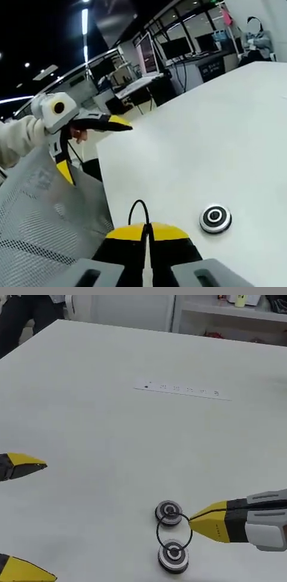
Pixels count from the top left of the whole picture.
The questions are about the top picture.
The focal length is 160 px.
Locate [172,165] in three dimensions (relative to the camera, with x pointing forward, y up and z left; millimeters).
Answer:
(321, -46, -60)

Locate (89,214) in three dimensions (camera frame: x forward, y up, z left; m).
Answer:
(0.270, -0.138, 0.105)

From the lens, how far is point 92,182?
36.6cm

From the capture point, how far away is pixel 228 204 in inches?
7.44

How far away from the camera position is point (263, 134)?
263 millimetres

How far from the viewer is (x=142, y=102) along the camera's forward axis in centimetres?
372.6

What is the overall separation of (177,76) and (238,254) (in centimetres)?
237.1

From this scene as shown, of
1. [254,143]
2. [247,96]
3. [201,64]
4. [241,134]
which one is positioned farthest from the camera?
[201,64]

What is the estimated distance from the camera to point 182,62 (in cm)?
208.6

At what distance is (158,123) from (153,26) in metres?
4.960

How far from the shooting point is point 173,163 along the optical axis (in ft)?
1.066

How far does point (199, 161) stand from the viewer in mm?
294

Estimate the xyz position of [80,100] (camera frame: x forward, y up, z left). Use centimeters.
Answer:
(467.5, 143.5, 203.9)

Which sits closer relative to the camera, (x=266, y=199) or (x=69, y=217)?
(x=266, y=199)

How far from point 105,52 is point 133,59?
1.000m

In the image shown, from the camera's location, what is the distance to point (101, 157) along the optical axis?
504 mm

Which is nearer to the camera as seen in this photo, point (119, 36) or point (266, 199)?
point (266, 199)

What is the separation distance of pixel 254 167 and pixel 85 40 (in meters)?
4.651

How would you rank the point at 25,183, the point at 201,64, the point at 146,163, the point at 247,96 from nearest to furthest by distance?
the point at 25,183, the point at 146,163, the point at 247,96, the point at 201,64

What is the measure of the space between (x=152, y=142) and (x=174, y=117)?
0.450ft

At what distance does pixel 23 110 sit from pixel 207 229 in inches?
226.68

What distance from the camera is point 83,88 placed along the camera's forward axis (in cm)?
462.2

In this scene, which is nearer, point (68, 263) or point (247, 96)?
point (68, 263)
